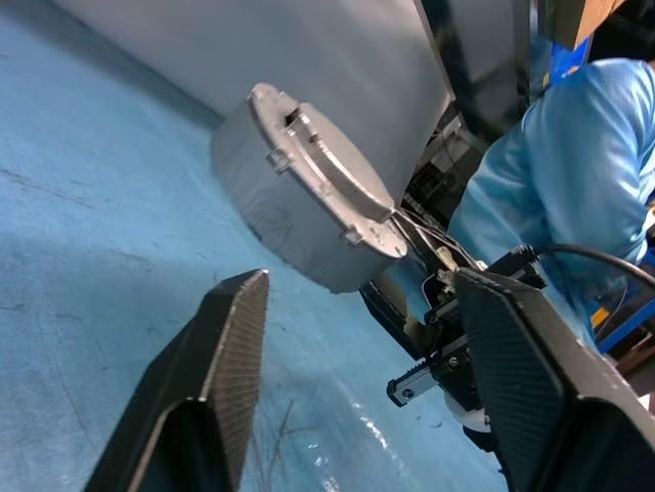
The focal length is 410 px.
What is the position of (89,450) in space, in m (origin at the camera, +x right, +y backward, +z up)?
(-0.083, -0.135, -0.068)

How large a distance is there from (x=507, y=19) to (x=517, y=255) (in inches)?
22.53

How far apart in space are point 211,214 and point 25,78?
0.17m

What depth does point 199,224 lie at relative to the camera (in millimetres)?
320

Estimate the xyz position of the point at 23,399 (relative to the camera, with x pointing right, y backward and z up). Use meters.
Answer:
(-0.104, -0.133, -0.050)

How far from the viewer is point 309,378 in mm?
261

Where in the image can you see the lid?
(324, 172)

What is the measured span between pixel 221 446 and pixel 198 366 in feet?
0.04

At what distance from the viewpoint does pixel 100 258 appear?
8.29 inches

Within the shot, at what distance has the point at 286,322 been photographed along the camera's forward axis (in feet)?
0.97

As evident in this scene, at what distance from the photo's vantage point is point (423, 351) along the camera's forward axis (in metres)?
0.20

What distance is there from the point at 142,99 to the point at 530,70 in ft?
1.95

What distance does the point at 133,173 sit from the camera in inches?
12.20

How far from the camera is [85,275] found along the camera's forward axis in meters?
0.19

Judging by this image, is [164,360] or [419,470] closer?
[164,360]

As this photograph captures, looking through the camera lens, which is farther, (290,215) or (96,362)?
(96,362)

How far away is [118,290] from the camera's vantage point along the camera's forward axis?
0.20 metres

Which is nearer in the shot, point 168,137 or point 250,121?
point 250,121
